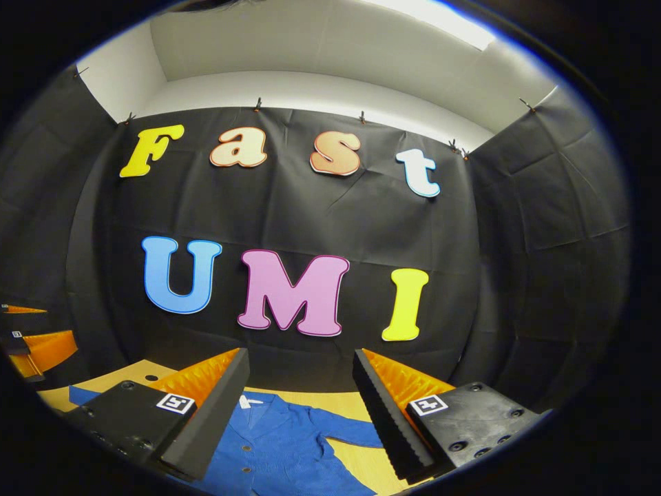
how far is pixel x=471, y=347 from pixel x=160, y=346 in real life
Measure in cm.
134 cm.
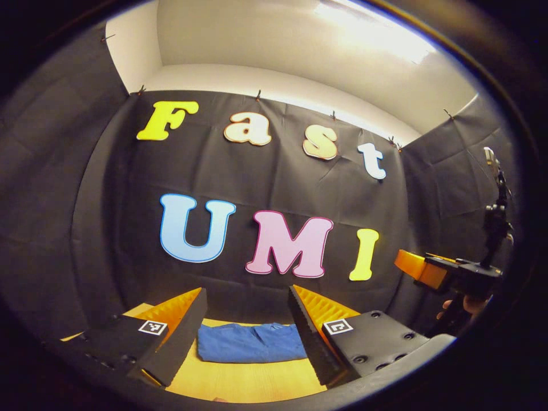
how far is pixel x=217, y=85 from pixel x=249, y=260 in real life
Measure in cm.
120 cm.
